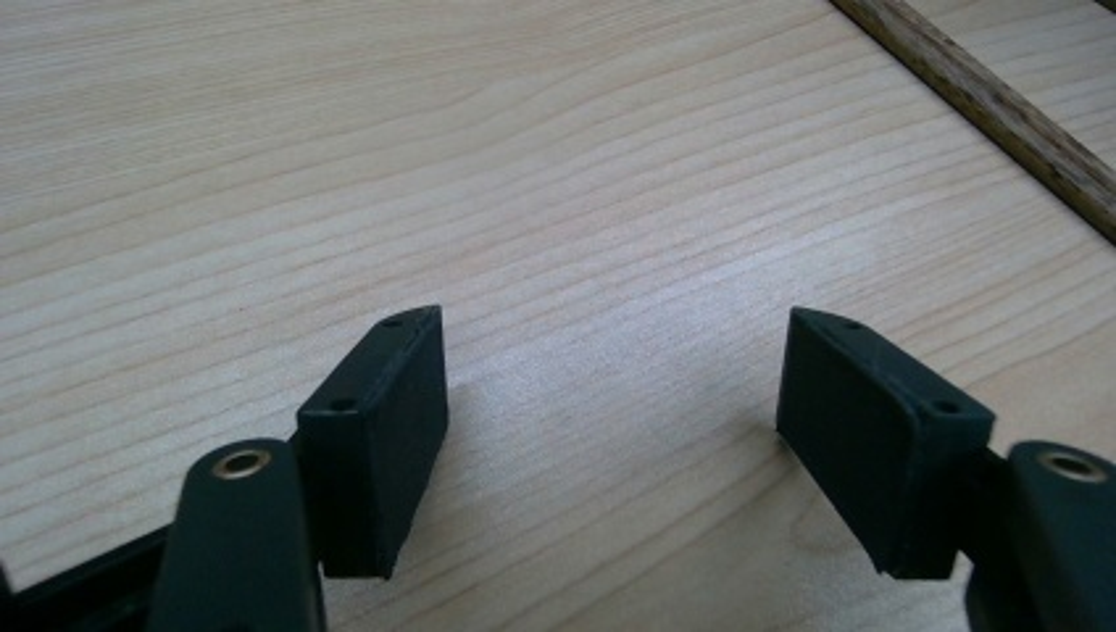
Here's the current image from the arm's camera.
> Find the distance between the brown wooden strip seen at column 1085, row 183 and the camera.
13.9 centimetres.
